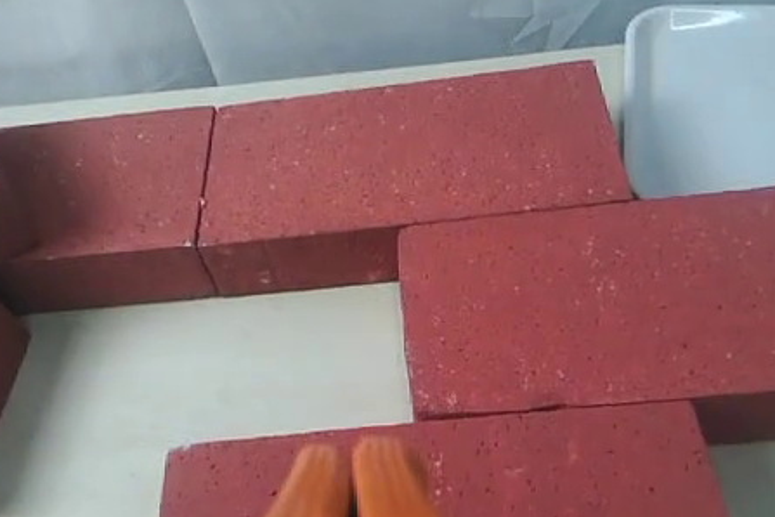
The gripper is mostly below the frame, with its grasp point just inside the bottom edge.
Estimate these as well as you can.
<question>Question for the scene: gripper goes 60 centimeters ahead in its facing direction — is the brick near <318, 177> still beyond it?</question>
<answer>no</answer>
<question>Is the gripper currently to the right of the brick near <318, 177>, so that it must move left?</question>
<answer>yes</answer>
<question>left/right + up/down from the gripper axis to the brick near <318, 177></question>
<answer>left by 1.9 centimeters, down by 4.5 centimeters</answer>
